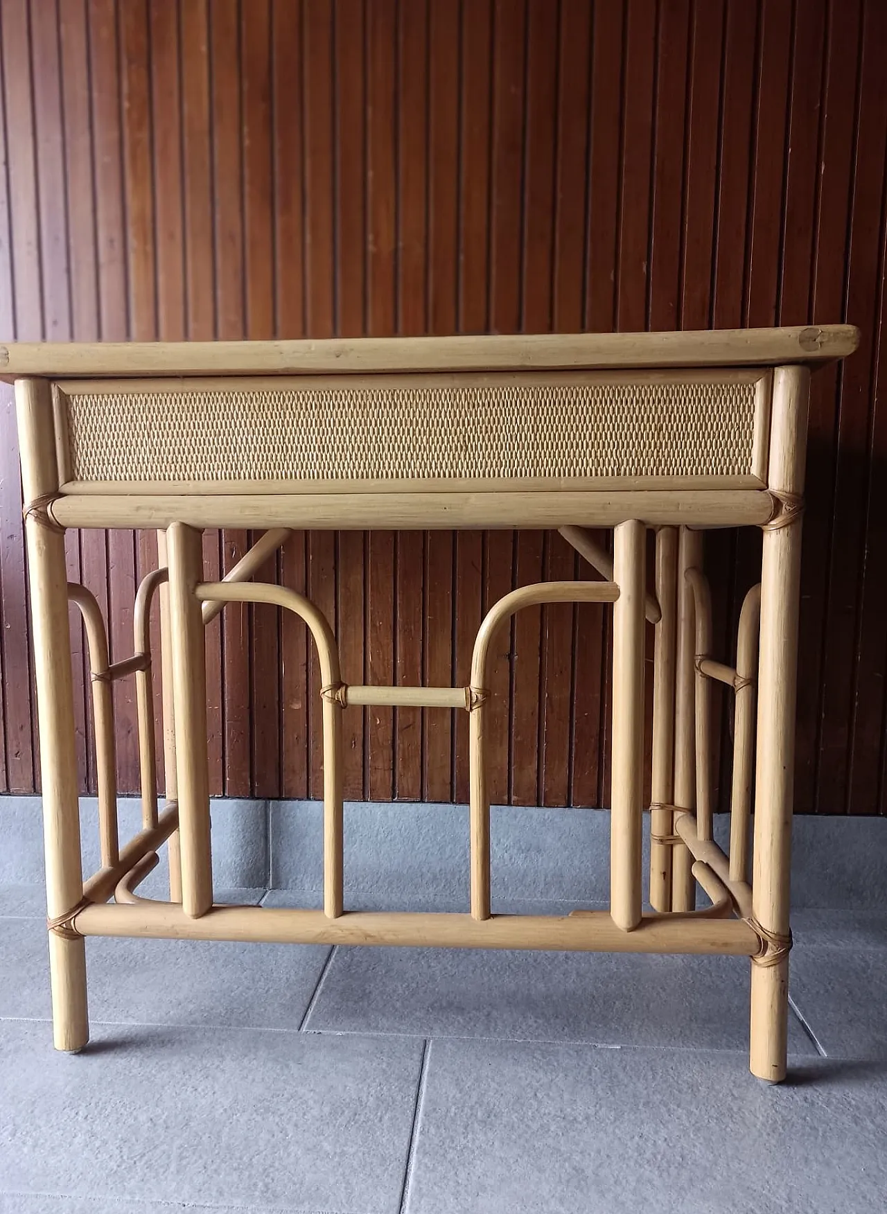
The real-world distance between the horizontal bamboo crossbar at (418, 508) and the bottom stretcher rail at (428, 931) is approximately 42.9 centimetres.
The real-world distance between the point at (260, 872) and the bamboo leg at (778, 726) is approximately 77.4 centimetres.
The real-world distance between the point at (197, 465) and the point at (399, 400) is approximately 21.3 centimetres.
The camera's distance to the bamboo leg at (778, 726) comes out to 111.0 centimetres.
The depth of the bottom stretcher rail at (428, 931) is 113.8 centimetres.
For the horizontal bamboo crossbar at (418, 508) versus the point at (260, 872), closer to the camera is the horizontal bamboo crossbar at (418, 508).
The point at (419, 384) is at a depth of 108.1 centimetres.
